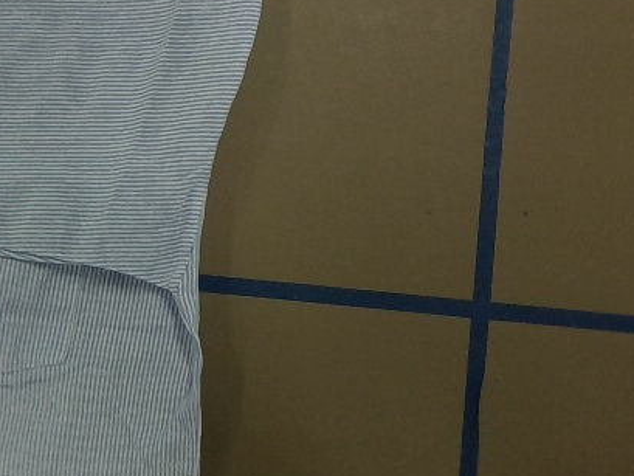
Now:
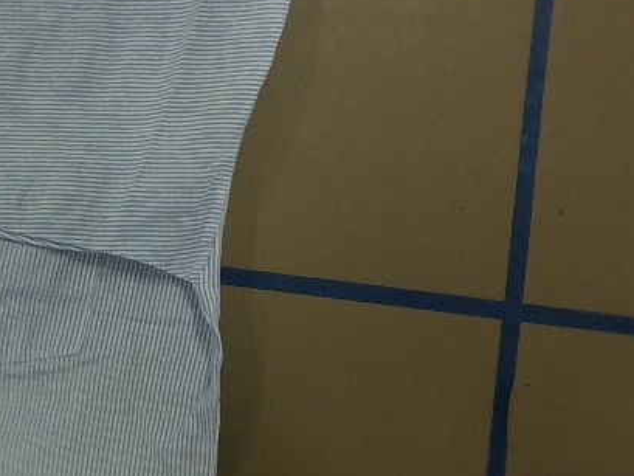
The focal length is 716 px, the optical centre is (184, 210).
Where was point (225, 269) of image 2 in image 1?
[203, 276]
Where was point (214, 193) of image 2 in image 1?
[190, 204]
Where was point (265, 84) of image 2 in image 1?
[238, 97]
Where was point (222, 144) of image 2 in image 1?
[197, 157]
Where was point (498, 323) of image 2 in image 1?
[467, 321]
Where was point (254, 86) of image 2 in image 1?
[226, 100]
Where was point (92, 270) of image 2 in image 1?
[75, 282]
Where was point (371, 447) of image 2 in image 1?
[348, 444]
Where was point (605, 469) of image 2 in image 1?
[573, 459]
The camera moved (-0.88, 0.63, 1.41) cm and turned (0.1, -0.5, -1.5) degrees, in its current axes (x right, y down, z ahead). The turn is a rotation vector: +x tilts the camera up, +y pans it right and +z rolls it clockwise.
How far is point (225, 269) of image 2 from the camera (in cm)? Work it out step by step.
Same point in image 1: (203, 276)
Lens distortion: small
Corrected for the turn = (203, 276) rotated by (-0.1, 0.5, 1.5) degrees = (208, 278)
Parallax in x = 208 - 225 = -17 px
Pixels from centre = 208 - 184 = 24 px
Depth = (focal length · move right - pixels from centre · move ahead) / parallax = (716 · (-0.88) - 24 · 1.41) / (-17) = (-630.08 - 33.84) / (-17) = -663.92 / (-17) = 39.1 cm
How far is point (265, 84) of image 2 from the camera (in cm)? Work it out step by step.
Same point in image 1: (238, 97)
Lens distortion: small
Corrected for the turn = (238, 97) rotated by (-0.1, 0.5, 1.5) degrees = (247, 100)
Parallax in x = 247 - 265 = -18 px
Pixels from centre = 247 - 184 = 63 px
Depth = (focal length · move right - pixels from centre · move ahead) / parallax = (716 · (-0.88) - 63 · 1.41) / (-18) = (-630.08 - 88.83) / (-18) = -718.91 / (-18) = 39.9 cm
